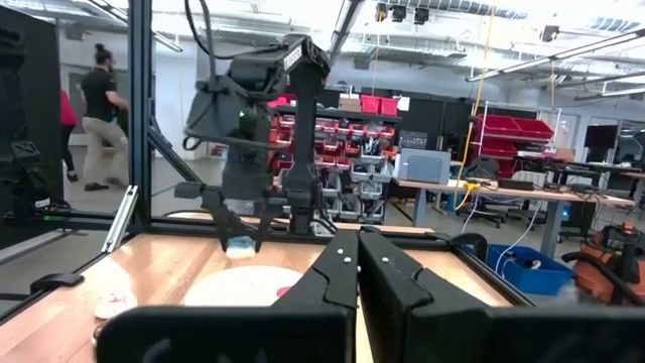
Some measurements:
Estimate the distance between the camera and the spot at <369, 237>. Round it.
around 4 in
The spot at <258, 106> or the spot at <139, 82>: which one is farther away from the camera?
the spot at <139, 82>
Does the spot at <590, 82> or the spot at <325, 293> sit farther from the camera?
the spot at <590, 82>
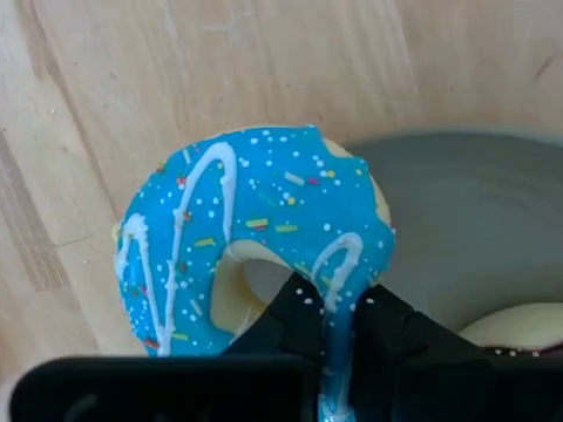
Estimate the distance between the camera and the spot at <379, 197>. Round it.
around 4 in
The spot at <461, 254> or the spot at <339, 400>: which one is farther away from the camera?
the spot at <461, 254>
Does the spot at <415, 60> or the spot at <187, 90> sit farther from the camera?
the spot at <187, 90>
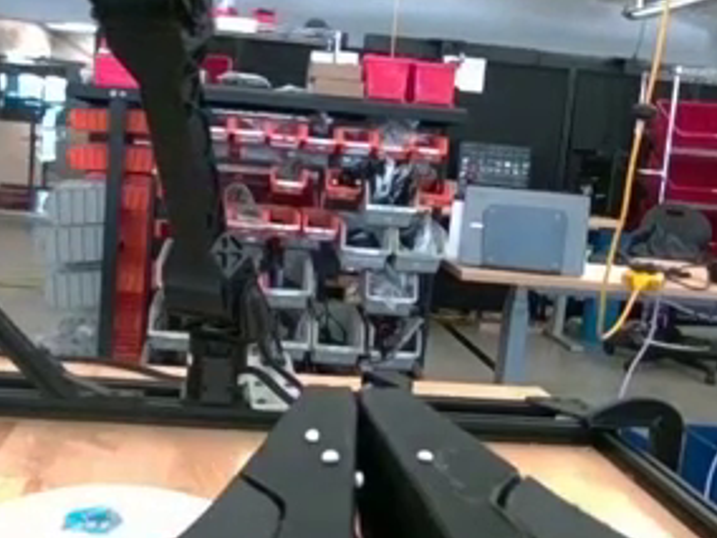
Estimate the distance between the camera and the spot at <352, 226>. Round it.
around 102 in
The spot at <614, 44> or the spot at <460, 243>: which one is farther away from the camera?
the spot at <614, 44>
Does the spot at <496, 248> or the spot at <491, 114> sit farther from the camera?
the spot at <491, 114>
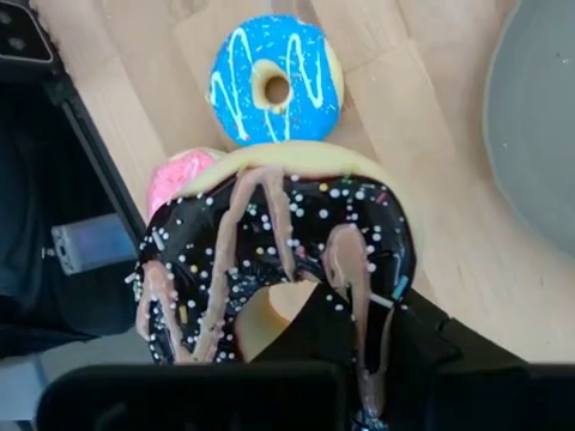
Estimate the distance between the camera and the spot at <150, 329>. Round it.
around 4 in
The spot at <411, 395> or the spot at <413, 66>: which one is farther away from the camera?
the spot at <413, 66>
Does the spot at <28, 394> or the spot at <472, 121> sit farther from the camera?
the spot at <28, 394>
